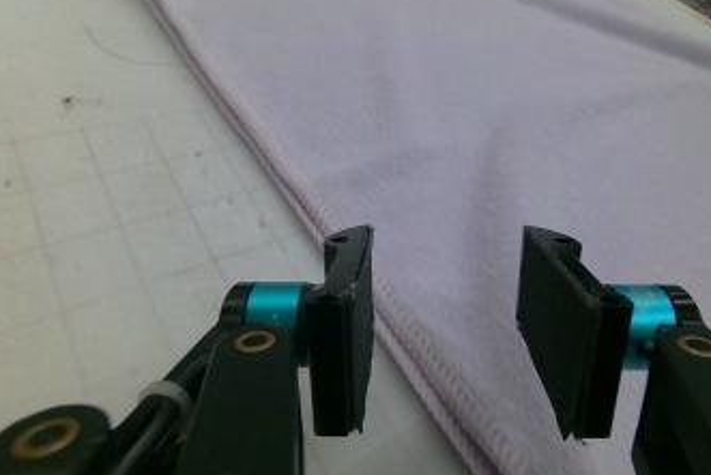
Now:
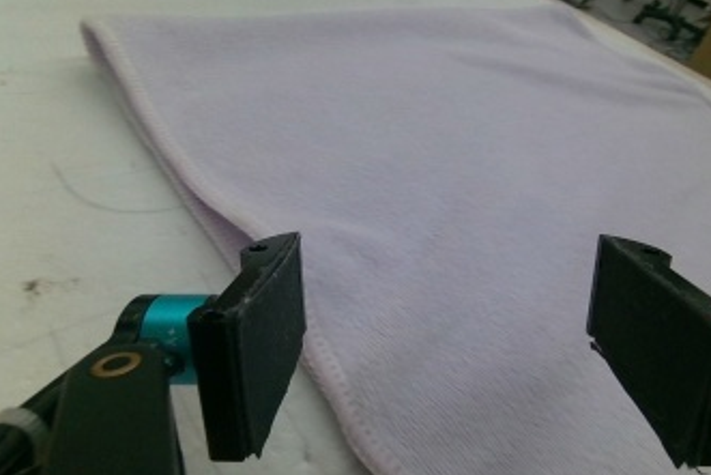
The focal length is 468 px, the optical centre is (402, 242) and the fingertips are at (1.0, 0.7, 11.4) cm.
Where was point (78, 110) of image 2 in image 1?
out of view
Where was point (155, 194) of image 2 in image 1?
[163, 53]
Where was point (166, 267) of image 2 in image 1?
[169, 99]
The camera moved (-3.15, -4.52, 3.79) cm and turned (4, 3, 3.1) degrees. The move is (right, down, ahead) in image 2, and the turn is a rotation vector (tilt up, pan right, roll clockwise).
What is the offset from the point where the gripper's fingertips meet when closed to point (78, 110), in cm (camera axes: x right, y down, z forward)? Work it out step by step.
In image 1: out of view, so can't triangulate
Estimated depth ≈ 18.4 cm
Right of the camera ≈ -12.9 cm
Down from the camera ≈ -5.3 cm
Offset = (right, down, depth) − fingertips = (-12.9, -5.3, 18.4) − (1.0, 0.7, 11.4) = (-13.9, -6.0, 7.0) cm
Would closing now pinch that exact spot? no
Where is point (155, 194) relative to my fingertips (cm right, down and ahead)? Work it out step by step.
In image 1: (163, 53)
Lens distortion: small
Corrected for the turn = (163, 53) rotated by (-4, -3, -3.1) degrees = (128, 99)
Parallax in y = 99 − 194 = -95 px
Pixels from centre = 99 − 242 = -143 px
Depth = (focal length × move down − pixels from centre × move ahead) / parallax = (468 × (-4.52) − (-143) × 3.79) / (-95) = (-2115.36 − (-541.97)) / (-95) = -1573.39 / (-95) = 16.6 cm
Right of the camera = (x − centre x) × depth / focal length = (155 − 402) × 16.6 / 468 = -8.8 cm
Down from the camera = (y − centre y) × depth / focal length = (194 − 242) × 16.6 / 468 = -1.7 cm
Offset = (right, down, depth) − fingertips = (-8.8, -1.7, 16.6) − (1.0, 0.7, 11.4) = (-9.8, -2.4, 5.2) cm
Would closing now pinch that exact spot? no
